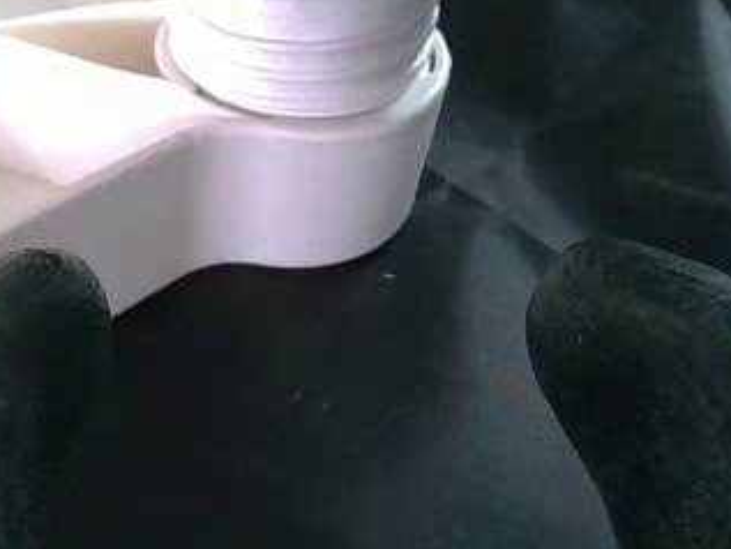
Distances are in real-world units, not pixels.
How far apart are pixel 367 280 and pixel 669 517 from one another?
0.319ft

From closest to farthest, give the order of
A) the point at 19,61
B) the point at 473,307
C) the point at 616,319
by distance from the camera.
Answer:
the point at 616,319 < the point at 19,61 < the point at 473,307

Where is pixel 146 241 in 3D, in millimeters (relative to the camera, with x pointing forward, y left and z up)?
(138, 33, 5)

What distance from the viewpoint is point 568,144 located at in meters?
0.20

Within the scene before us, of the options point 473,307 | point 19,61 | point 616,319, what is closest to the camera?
point 616,319

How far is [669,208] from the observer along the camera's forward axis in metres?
0.19

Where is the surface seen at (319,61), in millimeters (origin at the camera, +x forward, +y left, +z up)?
(128, 6, 29)

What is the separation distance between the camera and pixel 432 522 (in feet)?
0.45

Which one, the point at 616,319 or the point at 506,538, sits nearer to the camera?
the point at 616,319

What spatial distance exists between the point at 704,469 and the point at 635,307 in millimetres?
15

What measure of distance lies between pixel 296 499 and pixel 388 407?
23 millimetres

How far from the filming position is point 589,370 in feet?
0.30

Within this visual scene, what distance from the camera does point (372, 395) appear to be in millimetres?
152

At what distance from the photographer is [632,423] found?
8.4 cm

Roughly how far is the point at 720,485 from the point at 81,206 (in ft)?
0.28

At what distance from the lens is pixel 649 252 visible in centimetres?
9.3

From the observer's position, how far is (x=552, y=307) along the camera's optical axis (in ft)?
0.33

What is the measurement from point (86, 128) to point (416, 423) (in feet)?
0.22

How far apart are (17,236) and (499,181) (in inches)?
4.20

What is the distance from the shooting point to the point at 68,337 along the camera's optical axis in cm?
8.2

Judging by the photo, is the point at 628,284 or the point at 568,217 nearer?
the point at 628,284

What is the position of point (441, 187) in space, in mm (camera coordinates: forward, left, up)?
(194, -15, 18)

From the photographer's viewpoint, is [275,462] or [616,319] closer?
[616,319]
